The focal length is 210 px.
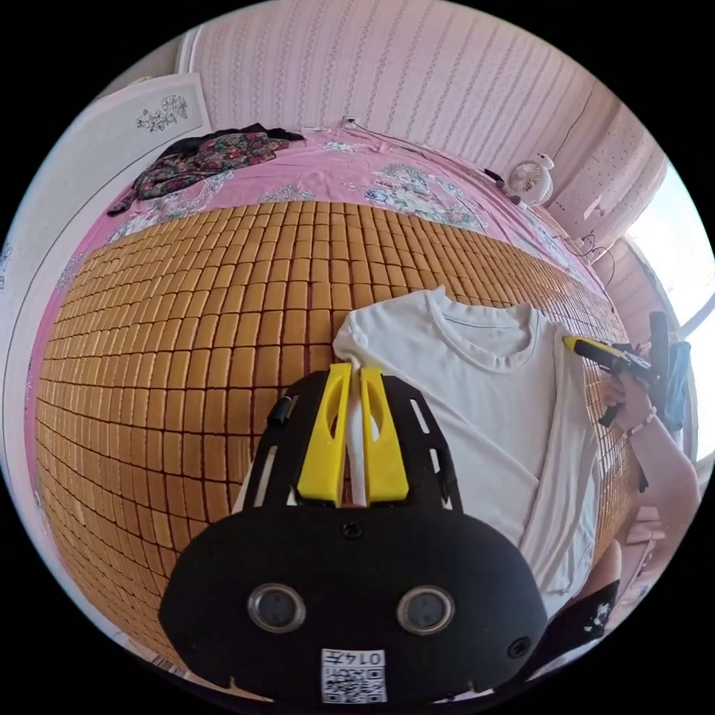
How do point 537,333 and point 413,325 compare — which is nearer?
point 413,325

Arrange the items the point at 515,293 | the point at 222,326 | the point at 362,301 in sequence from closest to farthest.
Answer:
the point at 222,326, the point at 362,301, the point at 515,293

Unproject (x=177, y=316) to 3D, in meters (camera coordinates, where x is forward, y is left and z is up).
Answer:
(0.171, 0.194, 0.051)

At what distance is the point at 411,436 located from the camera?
0.078 meters

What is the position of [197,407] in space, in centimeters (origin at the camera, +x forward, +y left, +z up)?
(14.6, 13.7, -3.6)

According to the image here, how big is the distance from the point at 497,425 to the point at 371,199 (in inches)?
16.23

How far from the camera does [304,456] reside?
7.0 cm

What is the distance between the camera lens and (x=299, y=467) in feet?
0.215

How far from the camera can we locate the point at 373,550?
1.58 inches

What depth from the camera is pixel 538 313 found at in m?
0.255

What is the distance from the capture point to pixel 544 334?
0.253 m

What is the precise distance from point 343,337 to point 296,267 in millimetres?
110

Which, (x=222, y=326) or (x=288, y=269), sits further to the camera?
(x=288, y=269)

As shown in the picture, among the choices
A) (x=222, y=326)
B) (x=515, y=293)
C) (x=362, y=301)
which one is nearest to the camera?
(x=222, y=326)

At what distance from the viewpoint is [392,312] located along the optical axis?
198 millimetres

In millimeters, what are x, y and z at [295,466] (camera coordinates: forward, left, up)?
(66, 22, -35)

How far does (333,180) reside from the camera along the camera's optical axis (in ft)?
1.094

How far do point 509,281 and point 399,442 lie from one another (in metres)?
0.379

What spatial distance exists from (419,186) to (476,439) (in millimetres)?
569

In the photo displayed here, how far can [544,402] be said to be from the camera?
0.212 meters

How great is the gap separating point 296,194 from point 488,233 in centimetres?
41.0

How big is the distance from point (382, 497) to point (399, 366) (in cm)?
13.3

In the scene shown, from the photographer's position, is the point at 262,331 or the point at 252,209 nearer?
the point at 262,331
